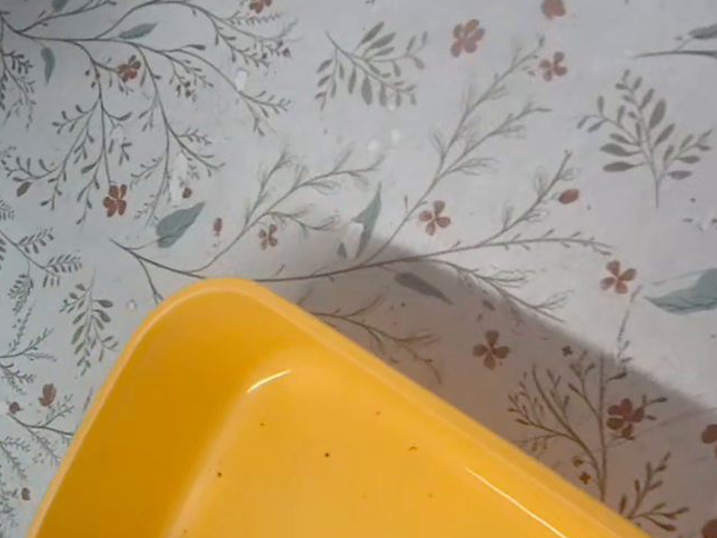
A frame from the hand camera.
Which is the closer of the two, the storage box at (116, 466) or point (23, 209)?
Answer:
storage box at (116, 466)
